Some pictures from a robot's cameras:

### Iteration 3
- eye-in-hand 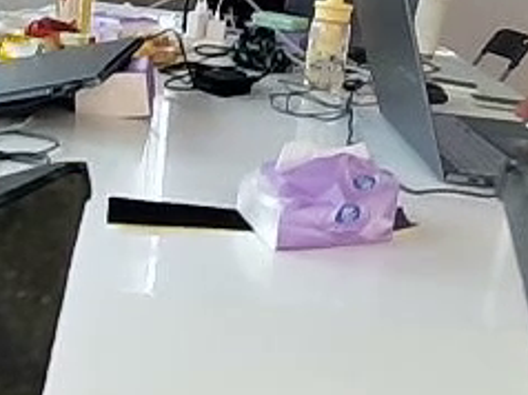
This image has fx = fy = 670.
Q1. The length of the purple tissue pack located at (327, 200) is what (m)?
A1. 0.147 m end to end.


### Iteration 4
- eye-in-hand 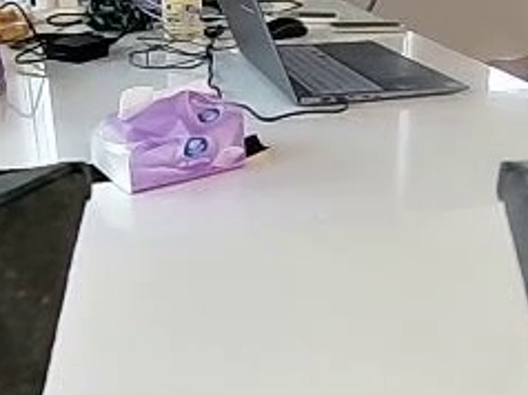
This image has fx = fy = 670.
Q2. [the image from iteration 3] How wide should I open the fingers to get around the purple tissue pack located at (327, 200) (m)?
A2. About 0.087 m across.

